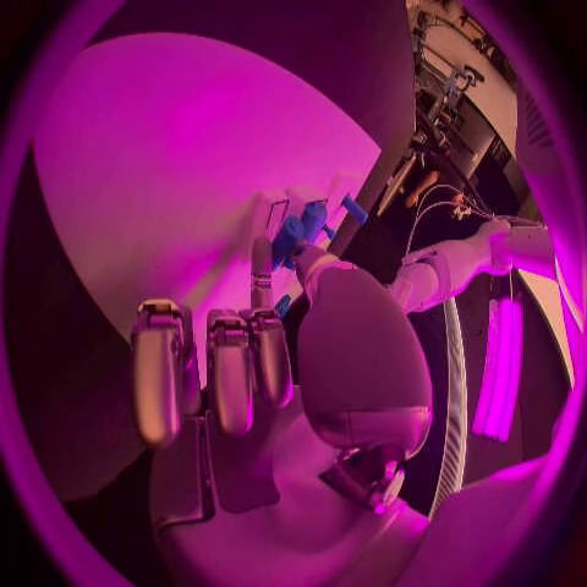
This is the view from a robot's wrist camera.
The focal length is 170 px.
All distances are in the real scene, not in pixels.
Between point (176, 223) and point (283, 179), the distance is 7.8 cm.
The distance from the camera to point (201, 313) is 13.5 cm.
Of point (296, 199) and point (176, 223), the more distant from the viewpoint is point (296, 199).
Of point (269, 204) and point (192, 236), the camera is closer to point (192, 236).
